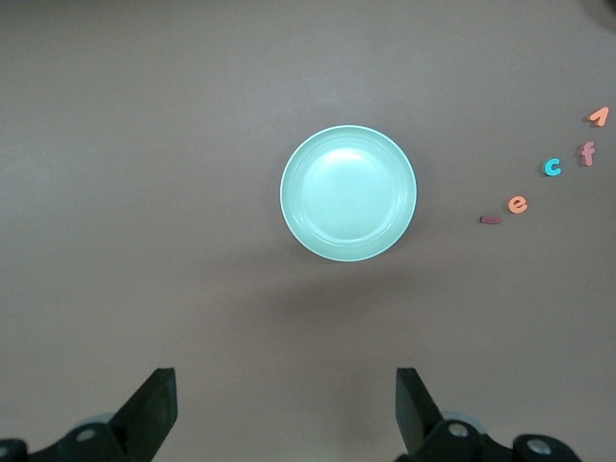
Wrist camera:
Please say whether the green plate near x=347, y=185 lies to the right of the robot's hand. Yep
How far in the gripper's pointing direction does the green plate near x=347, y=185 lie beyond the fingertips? Approximately 403mm
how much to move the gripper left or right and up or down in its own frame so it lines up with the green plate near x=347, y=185 Right: 65mm, up: 102mm
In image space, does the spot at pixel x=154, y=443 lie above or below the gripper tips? Below
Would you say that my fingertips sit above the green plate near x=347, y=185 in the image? Nope
